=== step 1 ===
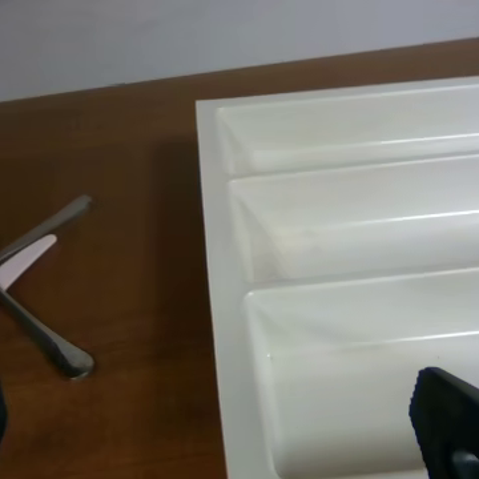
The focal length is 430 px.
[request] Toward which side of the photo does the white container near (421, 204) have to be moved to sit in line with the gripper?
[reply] Left.
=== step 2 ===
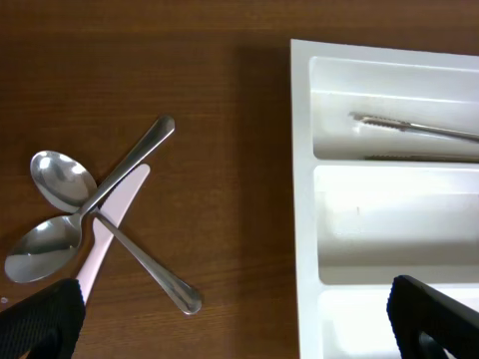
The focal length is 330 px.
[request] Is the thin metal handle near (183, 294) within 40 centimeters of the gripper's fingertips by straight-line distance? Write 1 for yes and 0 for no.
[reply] 1
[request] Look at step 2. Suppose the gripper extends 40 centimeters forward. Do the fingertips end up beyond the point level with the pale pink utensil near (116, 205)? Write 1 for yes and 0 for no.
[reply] 1
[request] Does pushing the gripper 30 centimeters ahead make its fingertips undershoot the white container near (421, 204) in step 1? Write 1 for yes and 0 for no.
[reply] 0
